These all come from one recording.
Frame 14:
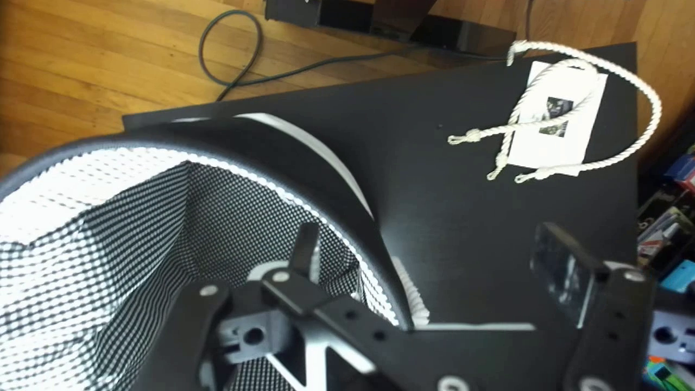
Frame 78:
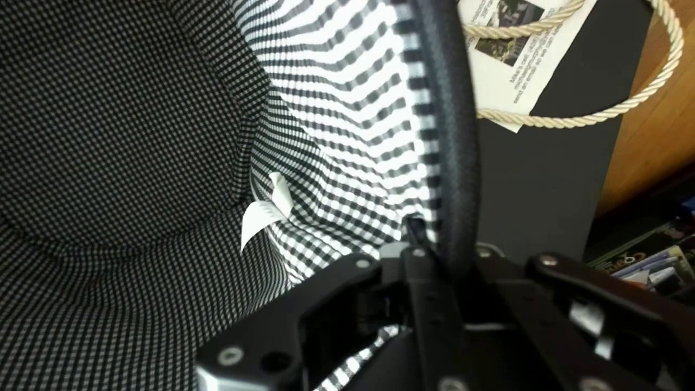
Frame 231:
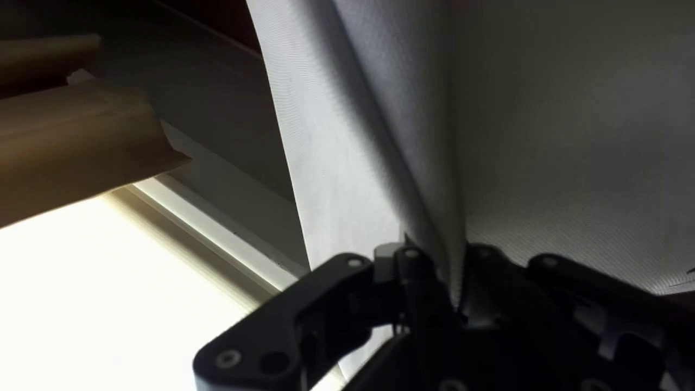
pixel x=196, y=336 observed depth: 54.4 cm
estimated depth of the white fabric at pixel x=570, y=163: 18.2 cm
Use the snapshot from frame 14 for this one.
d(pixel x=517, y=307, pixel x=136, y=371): 66.8 cm
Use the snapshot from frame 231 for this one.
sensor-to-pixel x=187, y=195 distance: 68.6 cm
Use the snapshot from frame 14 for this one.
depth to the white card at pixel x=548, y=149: 71.7 cm
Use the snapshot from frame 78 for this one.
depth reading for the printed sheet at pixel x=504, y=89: 46.2 cm
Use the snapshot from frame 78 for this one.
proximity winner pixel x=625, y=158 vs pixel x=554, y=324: pixel x=554, y=324
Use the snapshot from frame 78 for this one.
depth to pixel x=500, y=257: 12.9 cm
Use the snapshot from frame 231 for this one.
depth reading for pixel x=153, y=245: 63.7 cm
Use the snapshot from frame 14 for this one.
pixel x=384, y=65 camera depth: 114.5 cm
